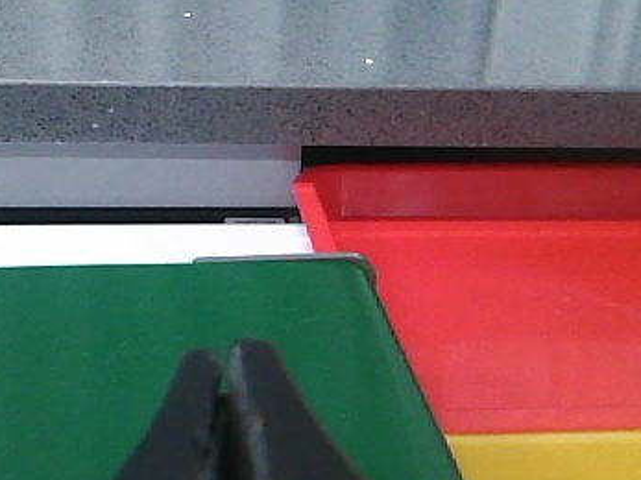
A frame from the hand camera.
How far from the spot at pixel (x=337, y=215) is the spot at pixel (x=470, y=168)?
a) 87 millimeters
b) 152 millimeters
a
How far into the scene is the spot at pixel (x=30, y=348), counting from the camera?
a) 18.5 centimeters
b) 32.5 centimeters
b
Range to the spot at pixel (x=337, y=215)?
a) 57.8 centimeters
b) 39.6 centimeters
a
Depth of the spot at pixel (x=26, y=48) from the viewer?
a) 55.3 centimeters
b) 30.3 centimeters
a
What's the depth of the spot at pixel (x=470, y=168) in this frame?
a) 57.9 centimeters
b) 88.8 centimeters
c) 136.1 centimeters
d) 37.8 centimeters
a
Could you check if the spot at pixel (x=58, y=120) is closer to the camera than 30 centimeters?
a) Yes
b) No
b
